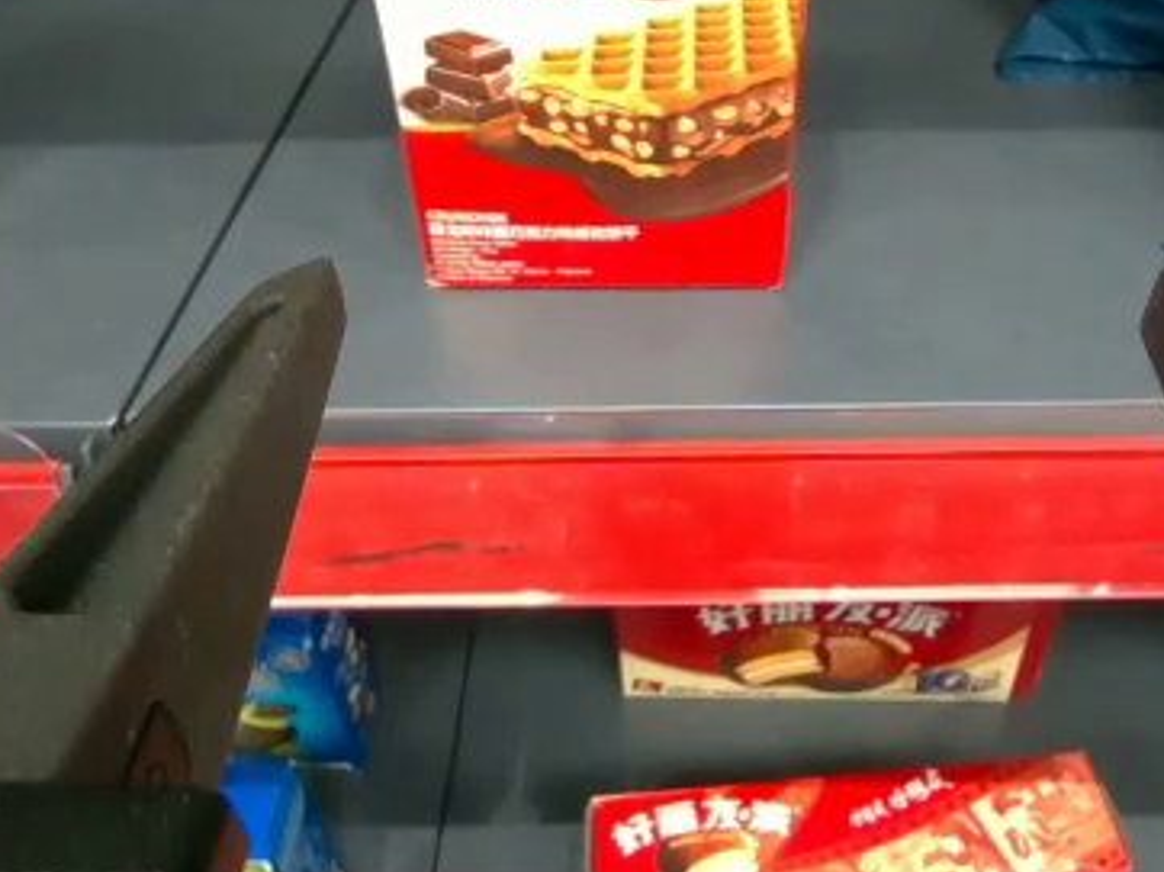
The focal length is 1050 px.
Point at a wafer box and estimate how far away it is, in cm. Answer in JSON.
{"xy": [1008, 825], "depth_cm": 49.8}
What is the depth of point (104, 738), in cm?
6.9
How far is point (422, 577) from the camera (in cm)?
26.7
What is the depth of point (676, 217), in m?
0.297
